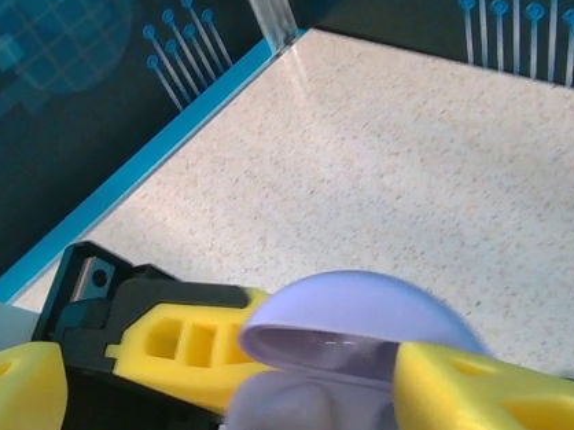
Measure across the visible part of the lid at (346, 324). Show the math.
True span ≈ 4.0 cm
Endpoints: (248, 321), (472, 329)
Span in the image = √((472 - 248)² + (329 - 321)²) = 224 px
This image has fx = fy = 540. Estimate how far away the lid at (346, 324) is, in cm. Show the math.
Depth = focal length × true span / span in the image = 540 × 4.0 / 224 = 9.6 cm
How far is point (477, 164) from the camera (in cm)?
54.3
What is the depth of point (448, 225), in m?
0.51
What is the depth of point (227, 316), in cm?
13.0
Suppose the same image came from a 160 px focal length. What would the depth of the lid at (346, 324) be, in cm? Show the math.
Depth = focal length × true span / span in the image = 160 × 4.0 / 224 = 2.9 cm
